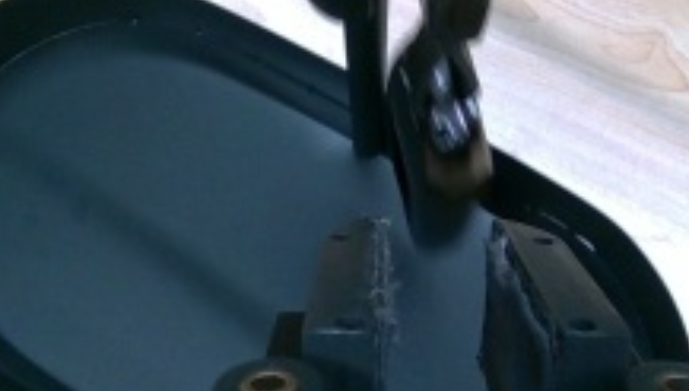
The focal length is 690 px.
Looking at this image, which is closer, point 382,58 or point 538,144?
point 382,58

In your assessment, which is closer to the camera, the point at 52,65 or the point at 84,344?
the point at 84,344

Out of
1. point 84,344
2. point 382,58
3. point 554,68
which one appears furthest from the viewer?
point 554,68

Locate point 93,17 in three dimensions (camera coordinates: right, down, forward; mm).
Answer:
(-96, -68, 278)

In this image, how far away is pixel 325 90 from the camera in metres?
0.268

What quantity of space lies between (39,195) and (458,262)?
0.526 ft

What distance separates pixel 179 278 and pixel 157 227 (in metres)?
0.021

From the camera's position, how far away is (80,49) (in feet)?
0.931

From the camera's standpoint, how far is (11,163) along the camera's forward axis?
273mm

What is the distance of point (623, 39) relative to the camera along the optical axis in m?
0.280

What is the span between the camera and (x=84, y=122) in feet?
0.904

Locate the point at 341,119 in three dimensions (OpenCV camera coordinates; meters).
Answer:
(-0.001, -0.029, 0.268)

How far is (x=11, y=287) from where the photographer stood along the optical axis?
0.848ft

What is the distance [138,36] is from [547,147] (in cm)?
16.7

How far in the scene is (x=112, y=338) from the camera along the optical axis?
0.252 meters

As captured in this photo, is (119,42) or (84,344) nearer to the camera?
(84,344)

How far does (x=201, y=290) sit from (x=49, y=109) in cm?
9.5

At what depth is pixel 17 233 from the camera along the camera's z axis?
0.264 m

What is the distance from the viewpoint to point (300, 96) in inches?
10.68

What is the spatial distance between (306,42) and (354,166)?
0.188ft

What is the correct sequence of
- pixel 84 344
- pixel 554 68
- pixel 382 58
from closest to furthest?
pixel 382 58 < pixel 84 344 < pixel 554 68

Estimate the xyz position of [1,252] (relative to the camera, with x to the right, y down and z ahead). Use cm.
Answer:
(-12.8, 2.2, 26.3)

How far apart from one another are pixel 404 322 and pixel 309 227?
0.050 metres
